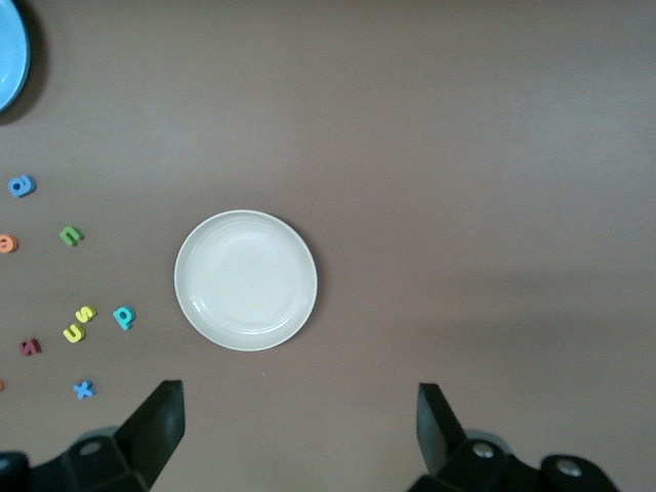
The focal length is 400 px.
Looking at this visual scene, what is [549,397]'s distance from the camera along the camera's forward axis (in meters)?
0.571

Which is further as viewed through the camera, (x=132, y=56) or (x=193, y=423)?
(x=193, y=423)

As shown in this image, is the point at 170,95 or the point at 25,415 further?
the point at 25,415

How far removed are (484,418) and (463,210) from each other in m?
0.309

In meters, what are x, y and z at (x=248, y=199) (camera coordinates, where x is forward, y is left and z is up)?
(0.552, 0.114, 0.067)

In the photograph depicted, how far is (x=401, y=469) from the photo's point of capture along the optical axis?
1.970ft

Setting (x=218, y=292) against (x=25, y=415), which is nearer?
(x=218, y=292)

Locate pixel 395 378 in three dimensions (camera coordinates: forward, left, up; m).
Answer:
(0.579, -0.094, -0.192)

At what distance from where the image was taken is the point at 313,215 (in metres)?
0.551

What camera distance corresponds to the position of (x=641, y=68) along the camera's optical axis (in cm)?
50.5

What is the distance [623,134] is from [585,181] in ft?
0.246

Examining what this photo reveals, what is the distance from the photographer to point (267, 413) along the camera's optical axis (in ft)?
1.964

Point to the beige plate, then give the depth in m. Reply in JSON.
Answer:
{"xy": [246, 280], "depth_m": 0.564}

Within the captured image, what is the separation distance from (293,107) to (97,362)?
480 millimetres

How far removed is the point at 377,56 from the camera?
1.697 ft

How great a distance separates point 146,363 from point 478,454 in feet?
1.970

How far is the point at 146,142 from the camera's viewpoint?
1.798ft

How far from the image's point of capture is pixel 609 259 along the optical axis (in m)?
0.539
